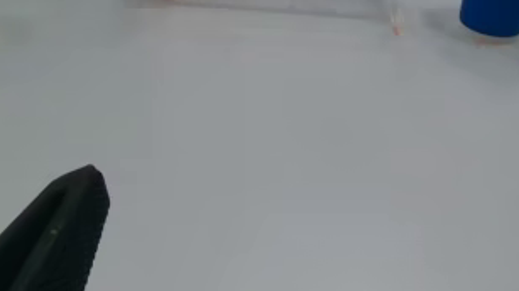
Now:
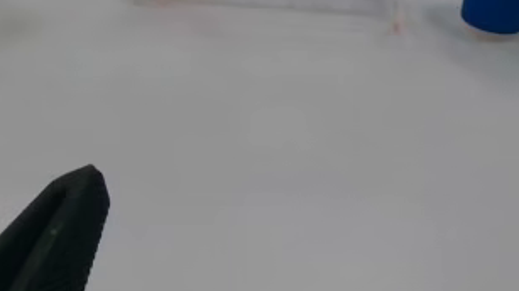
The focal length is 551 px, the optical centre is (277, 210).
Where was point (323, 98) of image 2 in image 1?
[323, 101]
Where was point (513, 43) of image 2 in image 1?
[511, 46]
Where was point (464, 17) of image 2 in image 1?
[462, 21]
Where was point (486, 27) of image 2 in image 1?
[484, 31]
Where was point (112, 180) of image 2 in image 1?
[114, 180]
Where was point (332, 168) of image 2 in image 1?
[332, 169]
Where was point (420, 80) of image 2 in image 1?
[419, 83]
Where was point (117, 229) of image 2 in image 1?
[119, 229]
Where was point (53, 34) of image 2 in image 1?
[55, 37]
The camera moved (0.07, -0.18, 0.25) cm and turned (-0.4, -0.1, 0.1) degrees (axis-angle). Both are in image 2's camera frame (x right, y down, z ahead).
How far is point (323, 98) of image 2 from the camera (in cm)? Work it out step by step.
Match in image 1: (323, 101)
Lens distortion: small
With the camera's turn undone = (323, 101) rotated by (0.4, 0.1, -0.1) degrees = (324, 97)
Disparity in x = 324 - 323 = 1 px, too small to triangulate
Depth ~ 40.2 cm
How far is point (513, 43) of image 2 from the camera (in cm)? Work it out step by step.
Match in image 1: (511, 46)
Lens distortion: small
With the camera's turn undone = (511, 46) rotated by (0.4, 0.1, -0.1) degrees = (512, 41)
Disparity in y = 41 - 43 = -2 px, too small to triangulate
Depth ~ 48.2 cm
